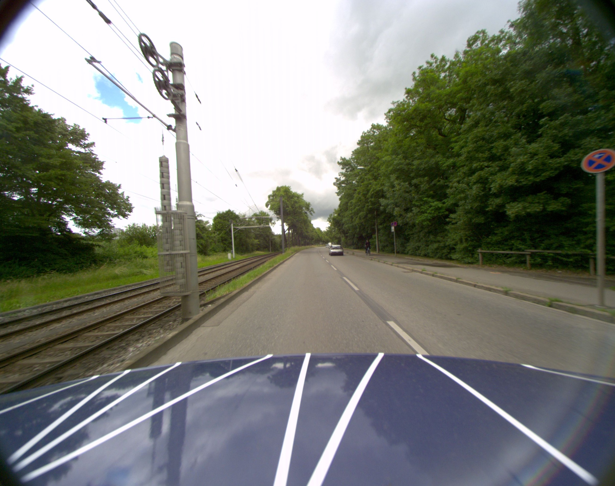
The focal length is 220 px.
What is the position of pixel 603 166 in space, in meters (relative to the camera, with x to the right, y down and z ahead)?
(5.48, -1.47, 4.01)

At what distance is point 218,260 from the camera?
111 ft

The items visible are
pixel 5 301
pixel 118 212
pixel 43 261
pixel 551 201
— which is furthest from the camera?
pixel 118 212

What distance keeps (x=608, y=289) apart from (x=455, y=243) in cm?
528

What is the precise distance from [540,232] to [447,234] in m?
4.36

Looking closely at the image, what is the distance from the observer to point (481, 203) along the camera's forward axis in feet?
32.3

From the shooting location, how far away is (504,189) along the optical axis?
872 cm

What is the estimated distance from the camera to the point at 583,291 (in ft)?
20.7

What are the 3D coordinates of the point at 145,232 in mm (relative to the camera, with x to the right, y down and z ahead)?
(-25791, -2058, 34166)

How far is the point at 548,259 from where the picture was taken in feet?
28.9

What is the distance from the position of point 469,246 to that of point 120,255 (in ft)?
92.7

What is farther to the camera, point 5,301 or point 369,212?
point 369,212

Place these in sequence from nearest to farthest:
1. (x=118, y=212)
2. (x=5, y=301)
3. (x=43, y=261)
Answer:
(x=5, y=301), (x=43, y=261), (x=118, y=212)

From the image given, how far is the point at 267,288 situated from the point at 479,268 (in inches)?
409

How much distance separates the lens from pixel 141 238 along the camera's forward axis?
33.2 m

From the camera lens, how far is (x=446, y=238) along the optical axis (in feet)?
44.6

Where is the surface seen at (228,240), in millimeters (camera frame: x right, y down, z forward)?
(-18666, -1096, 50269)

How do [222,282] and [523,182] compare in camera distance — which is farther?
[222,282]

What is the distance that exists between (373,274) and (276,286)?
242 inches

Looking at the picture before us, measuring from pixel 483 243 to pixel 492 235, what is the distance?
0.92 meters

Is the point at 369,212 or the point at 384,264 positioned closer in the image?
the point at 384,264

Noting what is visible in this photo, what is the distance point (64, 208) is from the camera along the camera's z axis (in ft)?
45.3

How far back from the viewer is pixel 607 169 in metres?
3.97
